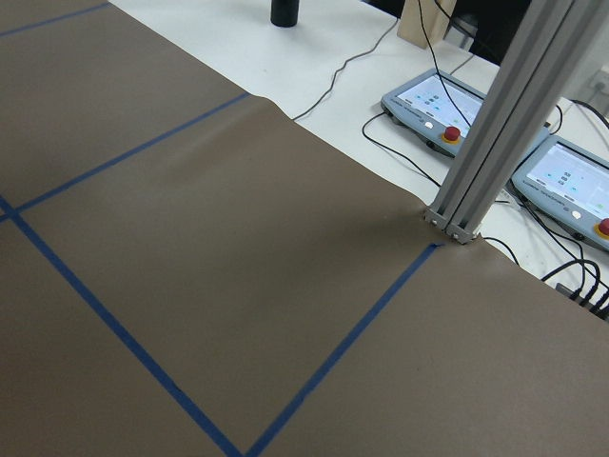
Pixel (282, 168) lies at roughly 63.7 cm from the camera.
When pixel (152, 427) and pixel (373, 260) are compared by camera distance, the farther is pixel (373, 260).
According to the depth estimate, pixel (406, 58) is 110.5 cm from the camera.
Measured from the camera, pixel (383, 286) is 52.5 cm away.
